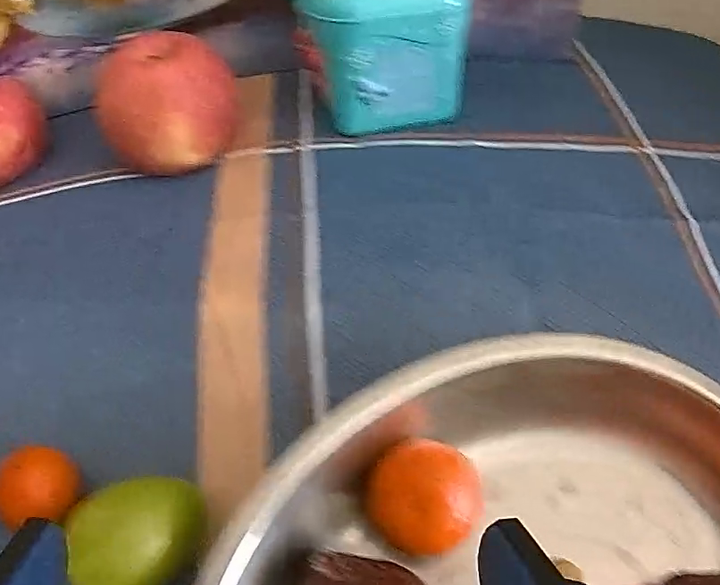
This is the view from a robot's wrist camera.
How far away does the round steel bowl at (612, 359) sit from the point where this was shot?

17.5 cm.

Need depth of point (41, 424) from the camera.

19.5 cm.

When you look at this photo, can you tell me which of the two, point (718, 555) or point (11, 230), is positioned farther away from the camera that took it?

Point (11, 230).

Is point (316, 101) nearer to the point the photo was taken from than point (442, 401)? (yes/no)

No.

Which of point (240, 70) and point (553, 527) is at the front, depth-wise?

Point (553, 527).

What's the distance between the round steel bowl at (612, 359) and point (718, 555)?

9.0 cm.

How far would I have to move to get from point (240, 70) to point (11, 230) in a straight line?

17.6 cm.

